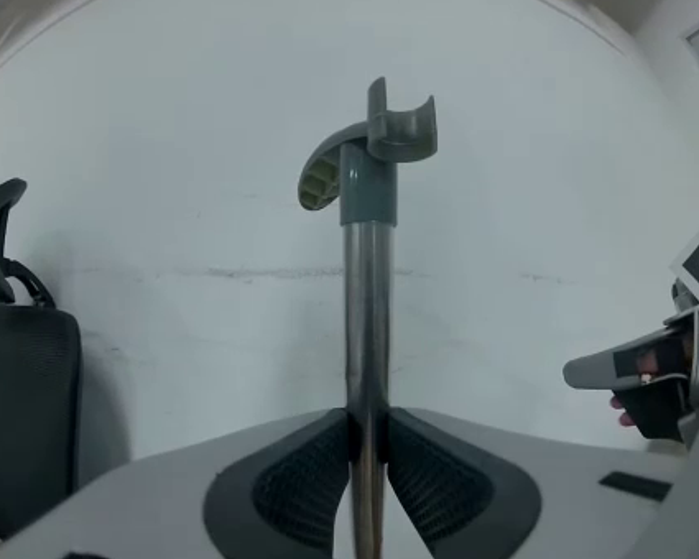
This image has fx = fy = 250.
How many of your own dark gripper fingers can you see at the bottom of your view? Two fingers
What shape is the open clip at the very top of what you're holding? Curved, like a U
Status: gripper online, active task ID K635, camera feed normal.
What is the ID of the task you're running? The active task ID is K635.
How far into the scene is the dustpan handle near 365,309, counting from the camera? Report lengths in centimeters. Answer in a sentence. The dustpan handle near 365,309 is at a depth of 8.7 centimeters.
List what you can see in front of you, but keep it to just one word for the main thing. Pole
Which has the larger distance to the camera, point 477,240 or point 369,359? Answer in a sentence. Of the pair point 477,240 and point 369,359, the one farther out is point 477,240.
